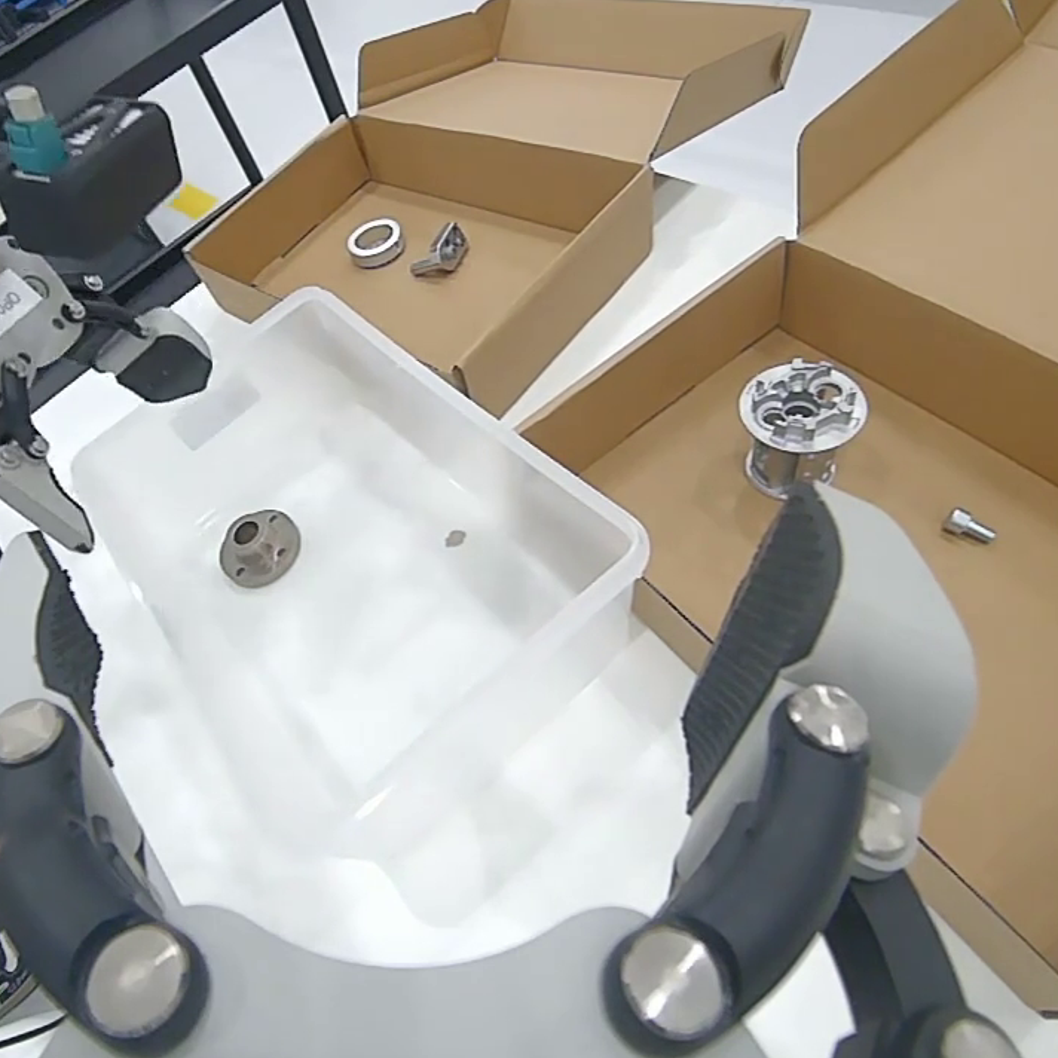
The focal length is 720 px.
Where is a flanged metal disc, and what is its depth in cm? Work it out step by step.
Position in the image: (263, 544)
Edges: (220, 549), (299, 549)
Apparent span = 299 - 220 = 79 px
Physical span ≈ 5.0 cm
Distance = focal length · physical span / apparent span = 720 · 5.0 / 79 = 45.6 cm
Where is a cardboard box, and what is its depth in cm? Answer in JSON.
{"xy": [514, 119], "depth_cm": 58.6}
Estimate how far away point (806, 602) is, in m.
0.08
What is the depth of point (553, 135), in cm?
54.9
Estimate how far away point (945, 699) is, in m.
0.07
